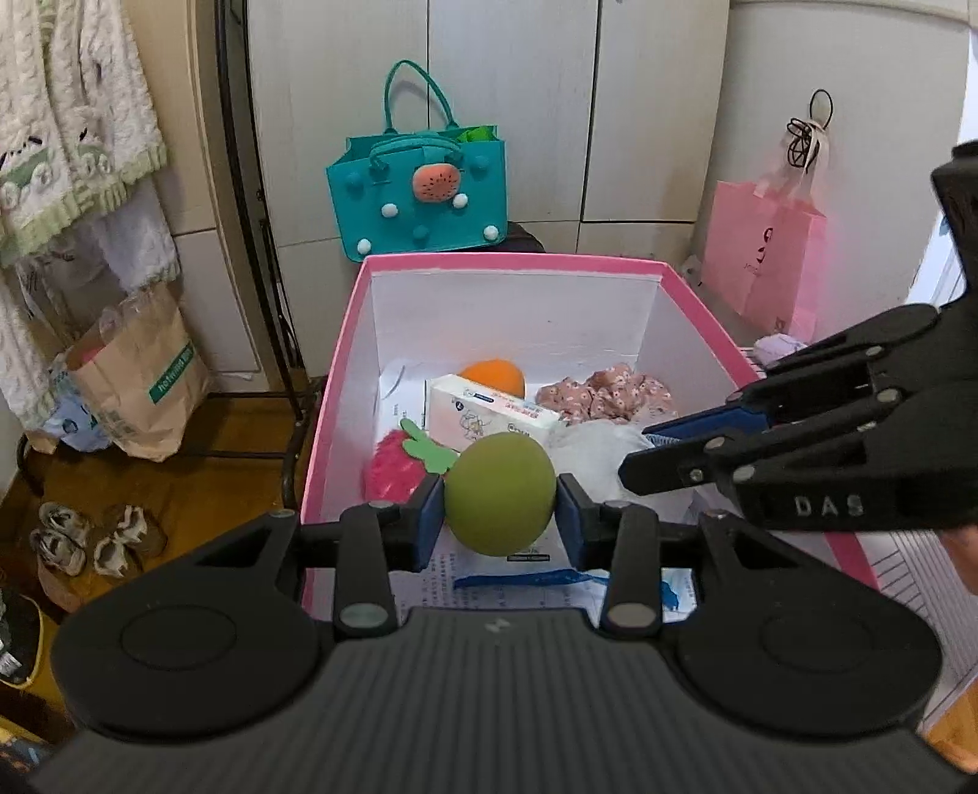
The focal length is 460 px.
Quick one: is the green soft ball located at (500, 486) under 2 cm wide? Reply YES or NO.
NO
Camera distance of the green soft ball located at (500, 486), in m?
Approx. 0.130 m
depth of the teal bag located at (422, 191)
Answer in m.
Approx. 0.687 m
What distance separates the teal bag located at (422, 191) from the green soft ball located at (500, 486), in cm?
Approx. 65.9 cm
